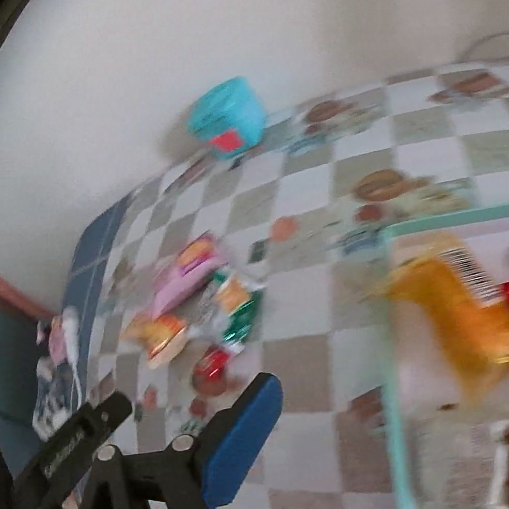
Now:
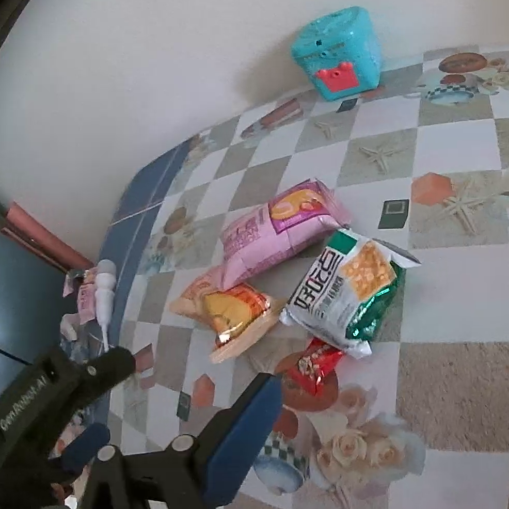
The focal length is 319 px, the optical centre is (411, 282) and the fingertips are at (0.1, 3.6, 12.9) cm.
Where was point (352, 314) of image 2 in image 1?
[225, 325]
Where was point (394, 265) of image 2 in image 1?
[249, 288]
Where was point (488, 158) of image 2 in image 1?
[323, 197]
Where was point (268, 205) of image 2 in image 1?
[178, 254]
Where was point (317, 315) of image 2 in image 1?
[206, 328]
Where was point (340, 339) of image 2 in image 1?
[220, 344]
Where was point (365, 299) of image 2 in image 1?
[231, 314]
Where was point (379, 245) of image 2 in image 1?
[242, 276]
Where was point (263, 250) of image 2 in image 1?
[174, 289]
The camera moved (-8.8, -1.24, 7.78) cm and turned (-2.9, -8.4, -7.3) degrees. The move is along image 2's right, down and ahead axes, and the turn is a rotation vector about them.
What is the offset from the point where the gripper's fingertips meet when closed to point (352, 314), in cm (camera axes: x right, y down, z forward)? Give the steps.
Same point in image 1: (225, 325)
Lens distortion: too large to triangulate
Depth ~ 17.0 cm
Right of the camera = (x - centre x) * depth / focal length = (352 - 411) * 17.0 / 319 = -3.1 cm
Down from the camera = (y - centre y) * depth / focal length = (314 - 282) * 17.0 / 319 = 1.7 cm
From the fingertips = (right, down, depth) - fingertips = (-3.1, 1.7, 17.0) - (0.1, 3.6, 12.9) = (-3.2, -1.9, 4.1) cm
Between the fingers? no
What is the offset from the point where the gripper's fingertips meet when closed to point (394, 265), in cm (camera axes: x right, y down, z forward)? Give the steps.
Same point in image 1: (249, 288)
Lens distortion: too large to triangulate
Depth ~ 18.1 cm
Right of the camera = (x - centre x) * depth / focal length = (394 - 411) * 18.1 / 319 = -1.0 cm
Down from the camera = (y - centre y) * depth / focal length = (265 - 282) * 18.1 / 319 = -1.0 cm
From the fingertips = (right, down, depth) - fingertips = (-1.0, -1.0, 18.1) - (0.1, 3.6, 12.9) = (-1.1, -4.6, 5.2) cm
Between the fingers? no
